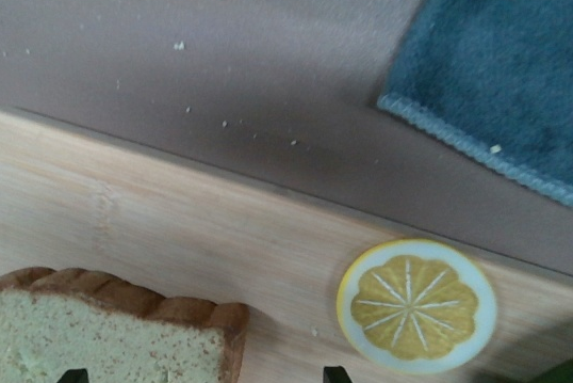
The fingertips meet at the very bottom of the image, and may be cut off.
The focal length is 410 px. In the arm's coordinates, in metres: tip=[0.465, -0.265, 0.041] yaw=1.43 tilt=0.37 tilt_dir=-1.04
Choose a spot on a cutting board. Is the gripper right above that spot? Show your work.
Cutting board: pixel (77, 196)
Spot straight below the gripper: (217, 354)
Error right in the image: about -0.073 m
Error up in the image: about 0.060 m
Image right, in the arm's axes = (cos(yaw), sin(yaw)) = (cos(1.43), sin(1.43)) = (0.140, 0.990)
Image up, in the arm's axes = (-sin(yaw), cos(yaw)) = (-0.990, 0.140)
Move = error right * image right + error up * image up = -0.073 * (0.140, 0.990) + 0.060 * (-0.990, 0.140) = (-0.070, -0.064) m
New position = tip + move = (0.465, -0.265) + (-0.070, -0.064) = (0.395, -0.329) m
Distance to move = sqrt((-0.070)^2 + (-0.064)^2) = 0.095 m
Lined up (within 0.02 m)? 0.095 >= 0.02, so no
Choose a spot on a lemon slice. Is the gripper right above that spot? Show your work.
Lemon slice: pixel (415, 303)
Spot straight below the gripper: (217, 354)
Error right in the image: about 0.077 m
Error up in the image: about 0.029 m
Image right, in the arm's axes = (cos(yaw), sin(yaw)) = (cos(1.43), sin(1.43)) = (0.140, 0.990)
Image up, in the arm's axes = (-sin(yaw), cos(yaw)) = (-0.990, 0.140)
Move = error right * image right + error up * image up = 0.077 * (0.140, 0.990) + 0.029 * (-0.990, 0.140) = (-0.018, 0.080) m
New position = tip + move = (0.465, -0.265) + (-0.018, 0.080) = (0.447, -0.185) m
Distance to move = sqrt((-0.018)^2 + 0.080^2) = 0.082 m
Lined up (within 0.02 m)? 0.082 >= 0.02, so no
